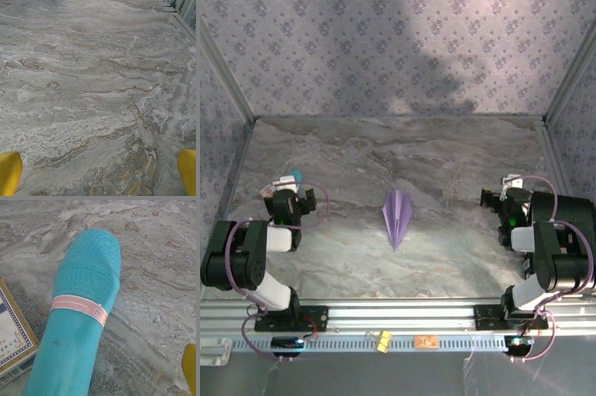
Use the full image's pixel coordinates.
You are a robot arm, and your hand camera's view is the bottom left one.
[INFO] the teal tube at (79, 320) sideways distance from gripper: 0.3 cm right.
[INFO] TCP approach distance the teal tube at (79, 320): 3.1 cm.
